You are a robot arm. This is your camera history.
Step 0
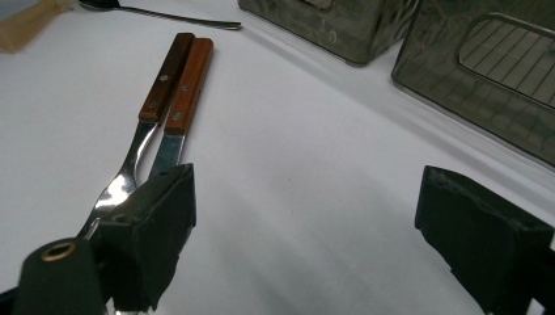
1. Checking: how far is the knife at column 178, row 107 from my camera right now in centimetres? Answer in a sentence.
Along the camera's viewing axis, the knife at column 178, row 107 is 17.7 cm out.
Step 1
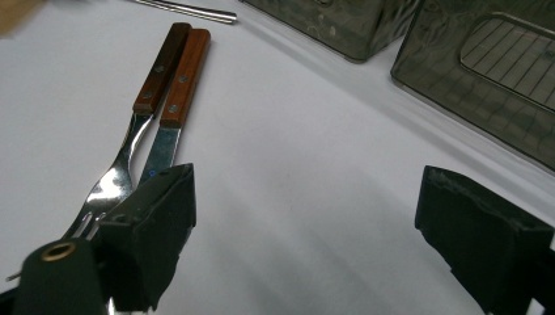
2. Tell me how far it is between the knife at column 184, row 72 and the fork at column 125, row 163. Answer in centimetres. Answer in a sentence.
In the real scene, the knife at column 184, row 72 and the fork at column 125, row 163 are separated by 7.2 cm, point to point.
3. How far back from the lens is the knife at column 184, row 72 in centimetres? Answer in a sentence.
The knife at column 184, row 72 appears at a camera distance of 18.7 cm.
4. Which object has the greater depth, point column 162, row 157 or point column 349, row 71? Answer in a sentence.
Depth comparison of point column 162, row 157 and point column 349, row 71: the farther is point column 349, row 71.
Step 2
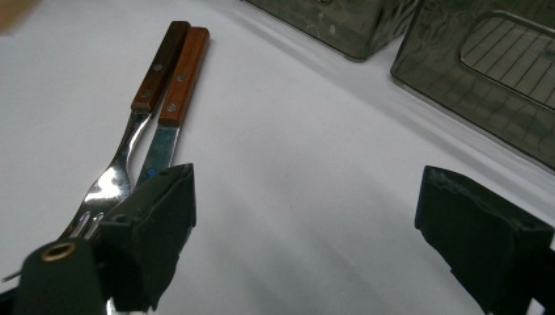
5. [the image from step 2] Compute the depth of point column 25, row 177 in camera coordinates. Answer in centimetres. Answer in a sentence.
The camera sees point column 25, row 177 at a depth of 14.7 cm.
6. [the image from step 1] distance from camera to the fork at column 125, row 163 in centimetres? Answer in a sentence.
The fork at column 125, row 163 has a depth from the camera of 15.1 cm.
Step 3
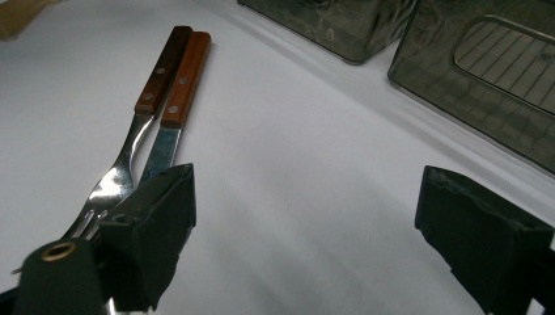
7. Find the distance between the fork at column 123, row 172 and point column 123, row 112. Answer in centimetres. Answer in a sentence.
Point column 123, row 112 lies at a distance from the fork at column 123, row 172 of about 5.2 cm.
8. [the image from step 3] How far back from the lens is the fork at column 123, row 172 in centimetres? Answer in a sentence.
The camera depth at the fork at column 123, row 172 is 15.2 cm.
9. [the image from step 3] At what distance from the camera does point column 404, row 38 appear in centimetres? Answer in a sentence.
The distance between the lens and point column 404, row 38 is 18.1 cm.
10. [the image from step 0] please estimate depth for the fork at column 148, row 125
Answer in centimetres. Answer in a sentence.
From the look of it, the fork at column 148, row 125 is 17.4 cm from the camera.
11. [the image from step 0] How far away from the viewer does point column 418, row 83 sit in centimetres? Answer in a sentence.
Looking through the camera, point column 418, row 83 is about 19.0 cm away.
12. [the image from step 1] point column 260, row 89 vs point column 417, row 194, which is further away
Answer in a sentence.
Of point column 260, row 89 and point column 417, row 194, the camera is farther from point column 260, row 89.
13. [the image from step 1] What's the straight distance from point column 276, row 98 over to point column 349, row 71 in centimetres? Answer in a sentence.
The distance of point column 276, row 98 from point column 349, row 71 is about 6.3 cm.
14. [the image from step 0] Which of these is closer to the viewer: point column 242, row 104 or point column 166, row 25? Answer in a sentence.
Between point column 166, row 25 and point column 242, row 104, the nearer to the camera turns out to be point column 242, row 104.
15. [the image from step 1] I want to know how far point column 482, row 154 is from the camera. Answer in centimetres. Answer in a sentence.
Point column 482, row 154 appears at a camera distance of 16.7 cm.
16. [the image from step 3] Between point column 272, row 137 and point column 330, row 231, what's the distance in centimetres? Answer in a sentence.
Point column 272, row 137 and point column 330, row 231 sit about 6.6 cm from each other.
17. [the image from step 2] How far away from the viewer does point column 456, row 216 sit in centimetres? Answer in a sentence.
The range from the camera to point column 456, row 216 is 7.6 cm.
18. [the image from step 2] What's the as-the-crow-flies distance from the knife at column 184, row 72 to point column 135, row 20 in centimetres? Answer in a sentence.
In the real scene, the knife at column 184, row 72 and point column 135, row 20 are separated by 10.5 cm, point to point.
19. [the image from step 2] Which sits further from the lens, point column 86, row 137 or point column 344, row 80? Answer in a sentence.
Looking at point column 344, row 80 and point column 86, row 137, the one further back is point column 344, row 80.
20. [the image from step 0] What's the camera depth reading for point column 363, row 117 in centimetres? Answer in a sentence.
The estimated depth of point column 363, row 117 from the camera is 18.5 cm.
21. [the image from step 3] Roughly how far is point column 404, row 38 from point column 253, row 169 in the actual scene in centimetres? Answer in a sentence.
As the crow flies, point column 404, row 38 to point column 253, row 169 is 12.8 cm.
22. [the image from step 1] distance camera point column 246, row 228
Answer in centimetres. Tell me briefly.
Point column 246, row 228 is at a depth of 13.5 cm.
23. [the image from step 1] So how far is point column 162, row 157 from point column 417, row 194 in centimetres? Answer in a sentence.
From point column 162, row 157 to point column 417, row 194 it is 13.6 cm.
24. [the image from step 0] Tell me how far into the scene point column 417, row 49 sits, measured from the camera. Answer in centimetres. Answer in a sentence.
From where the picture was taken, point column 417, row 49 is about 17.8 cm away.
